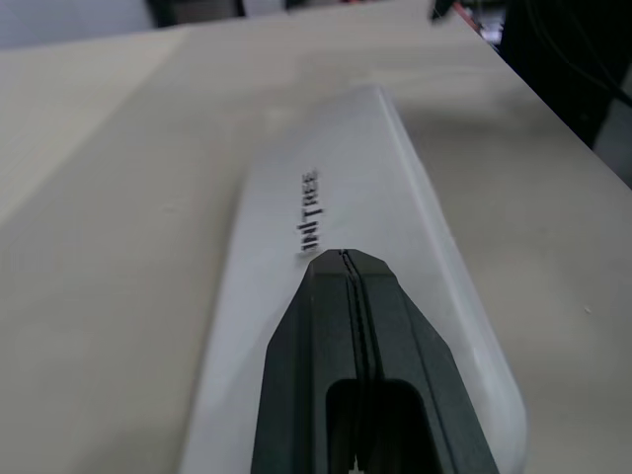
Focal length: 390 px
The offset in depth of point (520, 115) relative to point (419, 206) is 15.5 centimeters.
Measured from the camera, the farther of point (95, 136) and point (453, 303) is point (95, 136).
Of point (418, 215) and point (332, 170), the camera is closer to point (418, 215).
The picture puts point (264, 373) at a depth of 6.3 centimeters.
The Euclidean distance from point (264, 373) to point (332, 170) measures 10.0 centimeters.
